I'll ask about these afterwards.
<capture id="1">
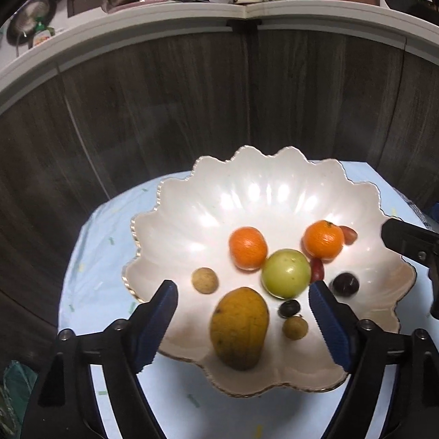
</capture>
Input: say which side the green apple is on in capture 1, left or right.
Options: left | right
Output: right
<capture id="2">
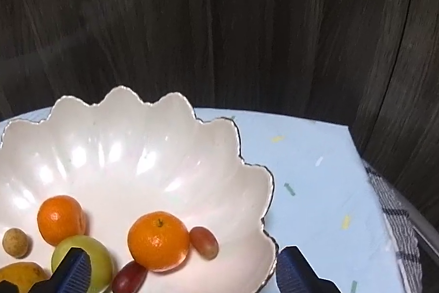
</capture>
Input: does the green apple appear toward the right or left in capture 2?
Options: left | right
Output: left
